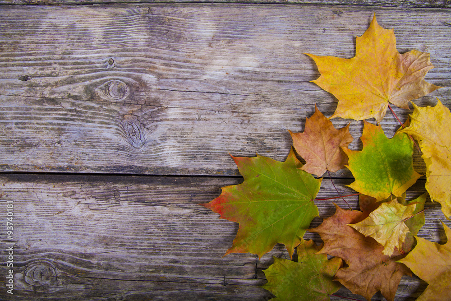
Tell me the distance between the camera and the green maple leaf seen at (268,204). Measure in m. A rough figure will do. 0.30m
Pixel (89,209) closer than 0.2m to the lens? nope
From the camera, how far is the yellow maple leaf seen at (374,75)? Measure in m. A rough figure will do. 0.29m
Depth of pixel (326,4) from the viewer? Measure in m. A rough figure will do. 0.31m
